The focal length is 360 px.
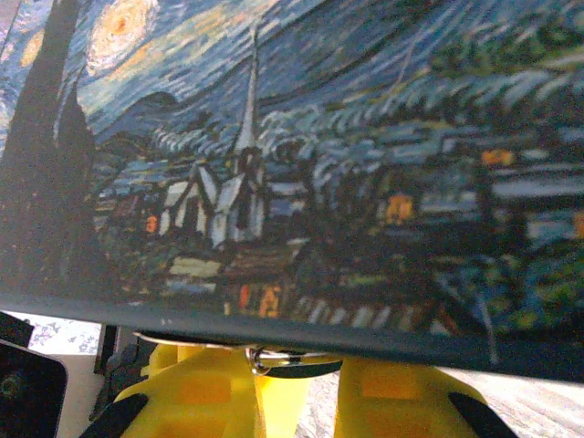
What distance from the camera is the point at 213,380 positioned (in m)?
0.07

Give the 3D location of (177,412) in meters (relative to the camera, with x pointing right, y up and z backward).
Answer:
(-0.019, -0.032, -0.059)

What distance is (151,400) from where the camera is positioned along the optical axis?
2.46 inches

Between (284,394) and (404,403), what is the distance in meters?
0.02

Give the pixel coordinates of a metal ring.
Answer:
[274,359]

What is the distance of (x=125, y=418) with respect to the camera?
58mm

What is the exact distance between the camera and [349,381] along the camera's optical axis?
7.0cm

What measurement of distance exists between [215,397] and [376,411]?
1.14 inches

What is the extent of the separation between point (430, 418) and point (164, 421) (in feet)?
0.14

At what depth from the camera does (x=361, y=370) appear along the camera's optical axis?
7.1cm

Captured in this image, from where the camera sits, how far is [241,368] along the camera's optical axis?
73 mm

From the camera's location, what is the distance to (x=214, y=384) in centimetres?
6.8

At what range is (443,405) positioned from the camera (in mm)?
59

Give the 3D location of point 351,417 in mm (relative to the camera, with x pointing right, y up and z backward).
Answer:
(10, -33, -59)

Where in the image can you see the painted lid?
(319,137)
